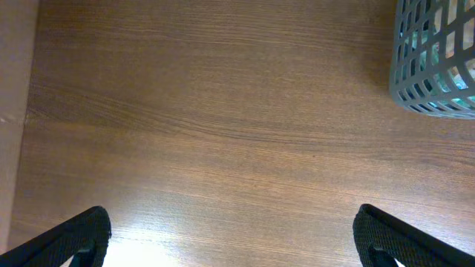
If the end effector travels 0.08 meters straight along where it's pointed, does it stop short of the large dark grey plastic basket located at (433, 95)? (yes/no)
yes

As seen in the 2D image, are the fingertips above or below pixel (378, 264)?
above

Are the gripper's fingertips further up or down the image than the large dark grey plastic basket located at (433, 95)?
down

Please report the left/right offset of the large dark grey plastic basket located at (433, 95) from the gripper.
right by 213 millimeters

